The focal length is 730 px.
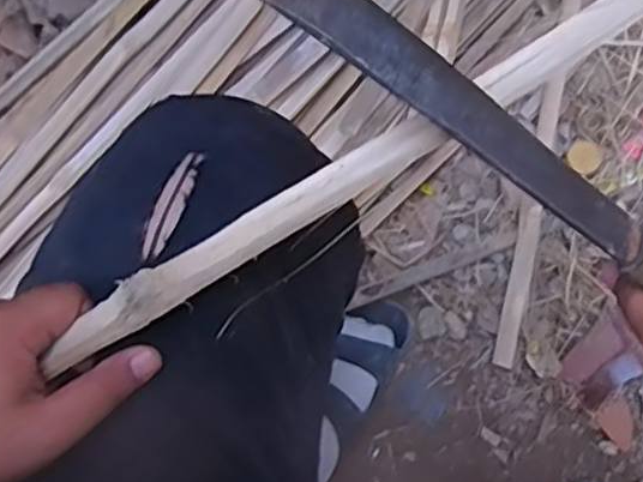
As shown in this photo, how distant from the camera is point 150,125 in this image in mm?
443

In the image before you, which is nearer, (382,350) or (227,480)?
(227,480)

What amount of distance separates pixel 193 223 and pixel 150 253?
2.8 cm

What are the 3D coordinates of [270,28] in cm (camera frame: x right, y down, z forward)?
(-5.0, -23.6, 84.3)

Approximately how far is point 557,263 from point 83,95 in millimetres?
539

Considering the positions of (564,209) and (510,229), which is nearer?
(564,209)

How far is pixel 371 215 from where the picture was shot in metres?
0.807

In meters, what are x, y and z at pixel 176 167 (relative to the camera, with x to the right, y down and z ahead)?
(-0.076, -0.040, 0.421)

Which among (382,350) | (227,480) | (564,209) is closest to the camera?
(564,209)

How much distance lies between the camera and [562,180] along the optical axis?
0.351 meters

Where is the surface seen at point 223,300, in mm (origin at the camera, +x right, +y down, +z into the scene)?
(-50, 33, 411)

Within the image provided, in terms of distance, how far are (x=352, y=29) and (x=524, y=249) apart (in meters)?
0.487

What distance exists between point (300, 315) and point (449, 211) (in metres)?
0.408

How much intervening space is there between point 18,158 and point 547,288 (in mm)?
571

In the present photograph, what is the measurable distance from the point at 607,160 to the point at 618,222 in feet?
1.591

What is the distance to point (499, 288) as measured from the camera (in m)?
0.768

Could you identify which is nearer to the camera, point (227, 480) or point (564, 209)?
point (564, 209)

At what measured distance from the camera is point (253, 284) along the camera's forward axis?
1.361ft

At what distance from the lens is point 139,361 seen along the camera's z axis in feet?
1.303

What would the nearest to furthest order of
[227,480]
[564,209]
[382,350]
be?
[564,209] < [227,480] < [382,350]

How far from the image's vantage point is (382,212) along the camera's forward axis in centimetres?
80.6

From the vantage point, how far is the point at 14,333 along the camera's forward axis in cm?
37.5

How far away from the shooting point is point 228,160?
1.393ft
